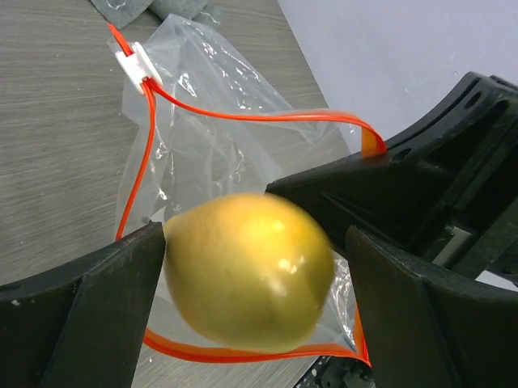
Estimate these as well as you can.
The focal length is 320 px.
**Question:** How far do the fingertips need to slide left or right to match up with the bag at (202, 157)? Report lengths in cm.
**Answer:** Left by 7.1 cm.

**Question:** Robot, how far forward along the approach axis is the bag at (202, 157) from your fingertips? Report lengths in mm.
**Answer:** 215 mm.

